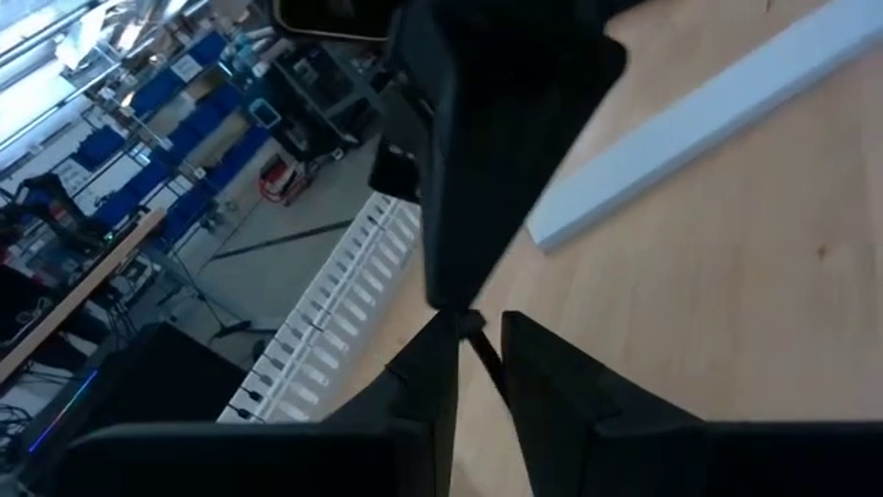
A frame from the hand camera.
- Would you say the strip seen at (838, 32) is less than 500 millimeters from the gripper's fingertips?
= yes
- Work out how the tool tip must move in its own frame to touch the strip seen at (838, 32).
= right by 211 millimeters, up by 87 millimeters and forward by 182 millimeters
